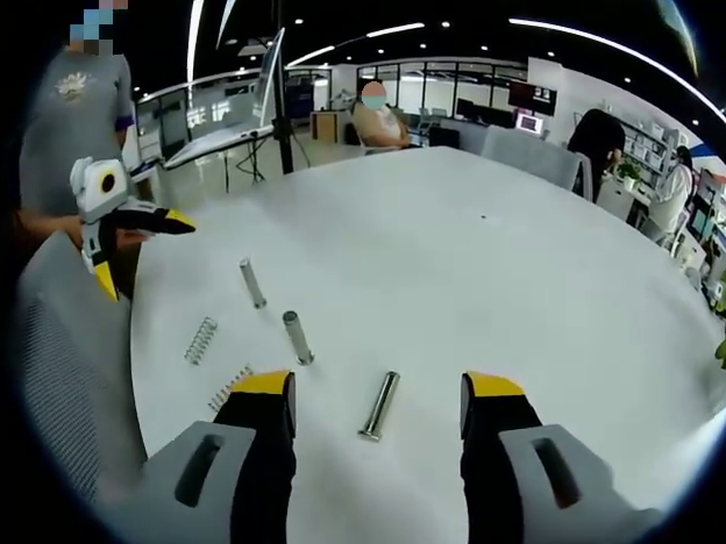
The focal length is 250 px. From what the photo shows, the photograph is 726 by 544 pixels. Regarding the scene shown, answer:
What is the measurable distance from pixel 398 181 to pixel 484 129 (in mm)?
4525

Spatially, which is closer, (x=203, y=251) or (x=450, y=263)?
(x=450, y=263)

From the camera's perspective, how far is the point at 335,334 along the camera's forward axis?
22.8 centimetres

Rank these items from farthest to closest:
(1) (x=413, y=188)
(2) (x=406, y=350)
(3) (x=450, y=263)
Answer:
1. (1) (x=413, y=188)
2. (3) (x=450, y=263)
3. (2) (x=406, y=350)

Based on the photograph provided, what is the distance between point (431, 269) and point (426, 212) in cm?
17.2

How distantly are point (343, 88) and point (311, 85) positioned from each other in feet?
2.804

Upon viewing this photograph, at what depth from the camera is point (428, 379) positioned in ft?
0.615

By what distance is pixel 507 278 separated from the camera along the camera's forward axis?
0.939 ft

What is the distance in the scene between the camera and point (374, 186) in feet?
1.781

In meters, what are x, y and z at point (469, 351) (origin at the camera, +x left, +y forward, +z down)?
(-0.098, 0.206, 0.075)

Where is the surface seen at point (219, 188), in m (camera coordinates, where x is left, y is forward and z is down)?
(1.955, 2.801, -1.113)

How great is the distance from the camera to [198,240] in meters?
0.375

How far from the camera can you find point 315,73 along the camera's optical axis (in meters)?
4.582

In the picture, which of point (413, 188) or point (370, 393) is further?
point (413, 188)

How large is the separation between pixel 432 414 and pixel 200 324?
0.248 meters

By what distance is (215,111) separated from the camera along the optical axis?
3.902 m

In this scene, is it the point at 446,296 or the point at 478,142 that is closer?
the point at 446,296

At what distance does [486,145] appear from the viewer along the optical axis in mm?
911

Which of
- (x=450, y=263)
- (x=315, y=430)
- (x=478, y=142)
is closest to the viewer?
(x=315, y=430)

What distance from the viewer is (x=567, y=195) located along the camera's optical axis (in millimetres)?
625

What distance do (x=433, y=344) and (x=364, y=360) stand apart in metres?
0.065

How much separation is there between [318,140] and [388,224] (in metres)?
5.494

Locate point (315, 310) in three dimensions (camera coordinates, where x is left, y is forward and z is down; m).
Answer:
(0.049, 0.251, 0.040)
